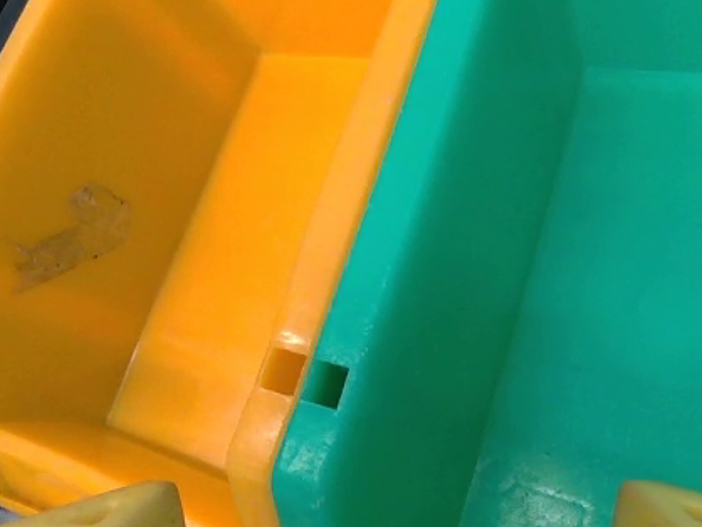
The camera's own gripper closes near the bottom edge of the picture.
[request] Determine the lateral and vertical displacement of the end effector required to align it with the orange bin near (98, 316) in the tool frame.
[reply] Left: 92 millimetres; down: 30 millimetres.
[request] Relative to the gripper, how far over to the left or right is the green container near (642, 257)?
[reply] Right: 63 millimetres.
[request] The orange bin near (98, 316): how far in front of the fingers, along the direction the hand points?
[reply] 108 millimetres.
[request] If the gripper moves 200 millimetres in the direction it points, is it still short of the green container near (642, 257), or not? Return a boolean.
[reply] False
